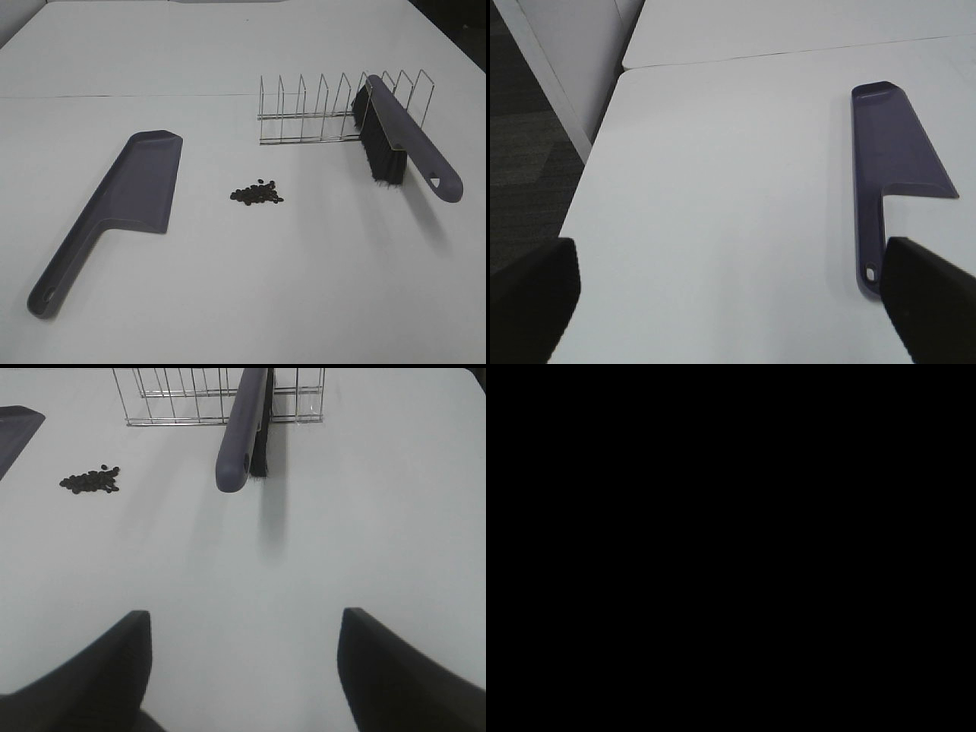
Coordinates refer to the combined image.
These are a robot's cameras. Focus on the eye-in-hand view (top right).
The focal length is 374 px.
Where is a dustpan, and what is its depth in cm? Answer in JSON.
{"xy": [897, 152], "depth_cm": 49.1}
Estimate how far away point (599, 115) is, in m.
0.655
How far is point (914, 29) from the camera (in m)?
0.675
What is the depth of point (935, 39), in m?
0.650
